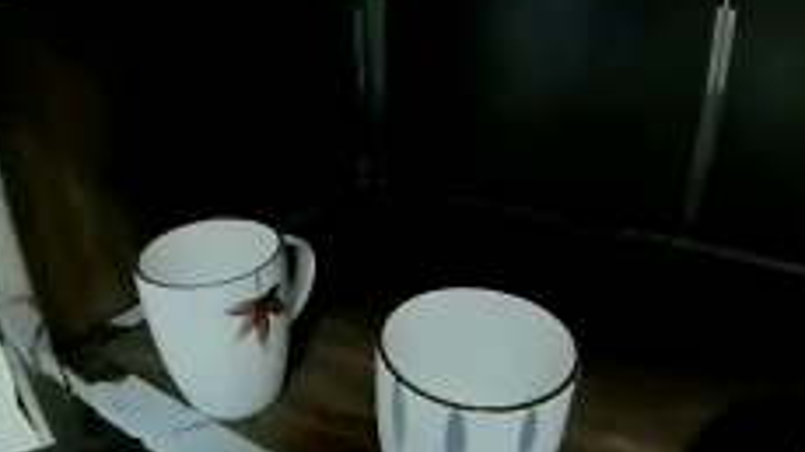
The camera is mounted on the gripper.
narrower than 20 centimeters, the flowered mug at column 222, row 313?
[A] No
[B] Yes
[B] Yes
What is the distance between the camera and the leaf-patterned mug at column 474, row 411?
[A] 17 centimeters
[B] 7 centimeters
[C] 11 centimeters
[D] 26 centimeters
[A] 17 centimeters
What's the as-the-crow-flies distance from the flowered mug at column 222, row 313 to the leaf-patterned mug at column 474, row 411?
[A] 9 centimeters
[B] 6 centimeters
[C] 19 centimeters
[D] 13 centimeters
[D] 13 centimeters
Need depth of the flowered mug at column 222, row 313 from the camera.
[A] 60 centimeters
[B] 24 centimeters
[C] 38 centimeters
[B] 24 centimeters
